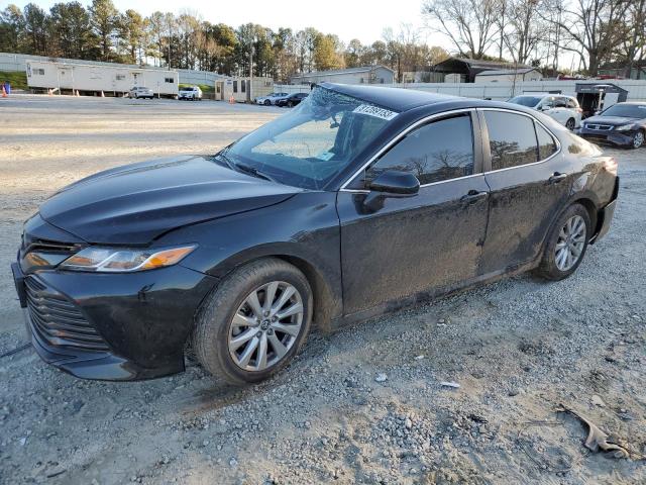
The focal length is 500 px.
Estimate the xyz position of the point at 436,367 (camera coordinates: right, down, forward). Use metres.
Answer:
(0.73, 0.80, 3.18)

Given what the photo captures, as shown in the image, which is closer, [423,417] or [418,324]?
[423,417]

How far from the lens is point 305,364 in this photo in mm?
3154

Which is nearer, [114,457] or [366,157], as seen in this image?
[114,457]

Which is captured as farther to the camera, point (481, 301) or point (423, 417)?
point (481, 301)

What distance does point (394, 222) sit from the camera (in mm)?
3131

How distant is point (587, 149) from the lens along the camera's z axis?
4.62 meters

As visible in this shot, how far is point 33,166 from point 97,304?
8285mm

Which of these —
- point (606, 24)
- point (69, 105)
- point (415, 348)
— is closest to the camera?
point (415, 348)

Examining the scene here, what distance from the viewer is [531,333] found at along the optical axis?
145 inches

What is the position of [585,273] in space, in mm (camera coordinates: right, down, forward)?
(2585, 303, 4871)

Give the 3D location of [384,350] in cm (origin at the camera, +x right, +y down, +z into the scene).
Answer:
(41, 73, 336)

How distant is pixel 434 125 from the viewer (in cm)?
339

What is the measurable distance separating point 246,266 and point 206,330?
39 centimetres

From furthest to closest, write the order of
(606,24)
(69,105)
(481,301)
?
1. (606,24)
2. (69,105)
3. (481,301)

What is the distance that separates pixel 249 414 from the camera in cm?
266

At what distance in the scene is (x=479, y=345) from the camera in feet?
11.4

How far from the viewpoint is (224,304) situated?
2.55 m

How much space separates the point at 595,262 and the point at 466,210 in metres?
2.54

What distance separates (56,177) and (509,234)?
7.44 m

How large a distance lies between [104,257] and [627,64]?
228 feet

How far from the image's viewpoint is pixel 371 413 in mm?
2705

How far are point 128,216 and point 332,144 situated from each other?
146cm
